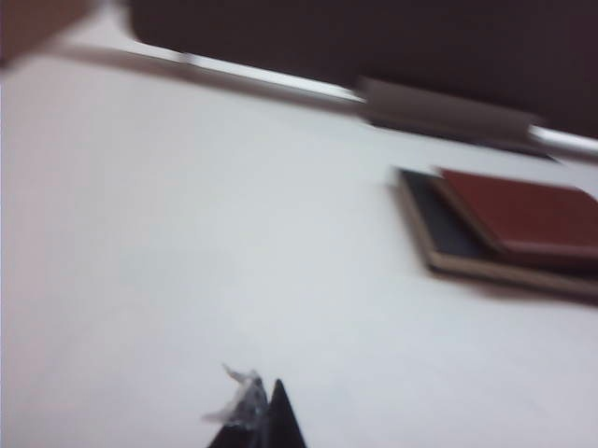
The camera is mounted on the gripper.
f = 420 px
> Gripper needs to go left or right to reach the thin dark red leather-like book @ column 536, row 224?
Right.
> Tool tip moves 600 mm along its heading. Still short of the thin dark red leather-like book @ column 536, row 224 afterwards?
No.
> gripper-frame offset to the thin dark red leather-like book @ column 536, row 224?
238 mm right / 129 mm down / 315 mm forward.
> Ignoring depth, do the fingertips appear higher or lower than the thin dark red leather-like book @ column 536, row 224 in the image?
Lower.
